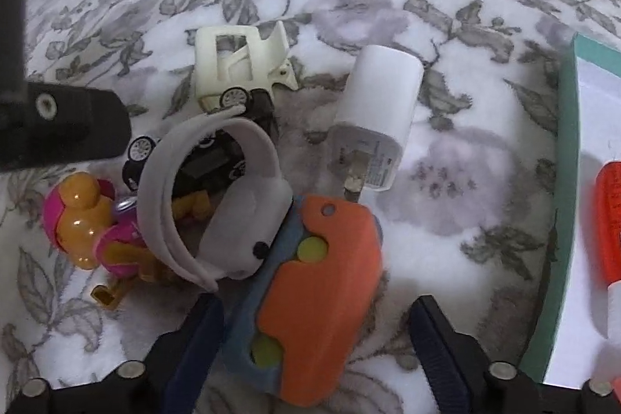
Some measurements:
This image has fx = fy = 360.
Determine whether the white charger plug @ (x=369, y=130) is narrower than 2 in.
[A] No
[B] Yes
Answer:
B
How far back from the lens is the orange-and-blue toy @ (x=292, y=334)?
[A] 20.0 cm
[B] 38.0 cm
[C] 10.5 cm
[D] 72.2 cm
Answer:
C
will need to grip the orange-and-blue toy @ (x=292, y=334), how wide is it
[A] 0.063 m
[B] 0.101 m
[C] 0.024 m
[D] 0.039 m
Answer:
D
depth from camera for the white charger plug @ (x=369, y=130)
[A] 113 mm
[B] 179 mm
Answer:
A
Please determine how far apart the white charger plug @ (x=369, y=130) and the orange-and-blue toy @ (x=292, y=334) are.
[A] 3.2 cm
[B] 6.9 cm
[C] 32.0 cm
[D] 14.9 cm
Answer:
B
